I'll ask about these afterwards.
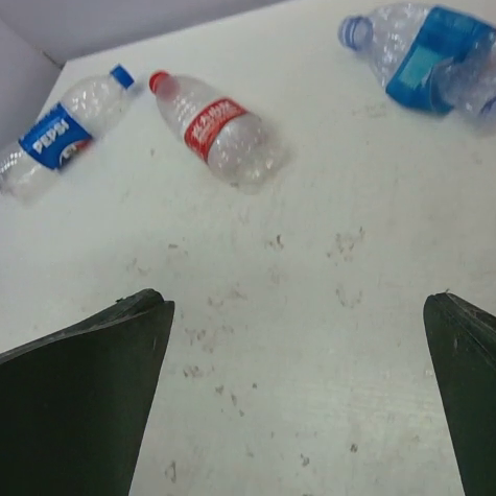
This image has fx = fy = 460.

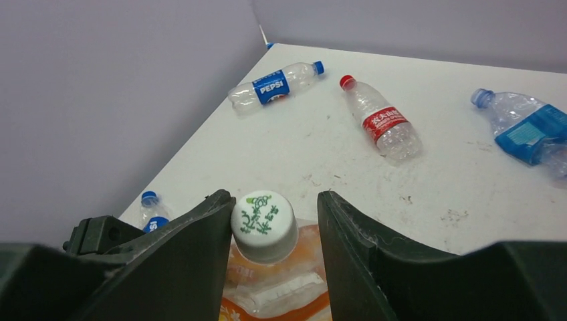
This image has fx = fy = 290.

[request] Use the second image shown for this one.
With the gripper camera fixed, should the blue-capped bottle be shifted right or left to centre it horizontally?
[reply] Right
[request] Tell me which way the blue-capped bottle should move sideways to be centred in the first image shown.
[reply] Left
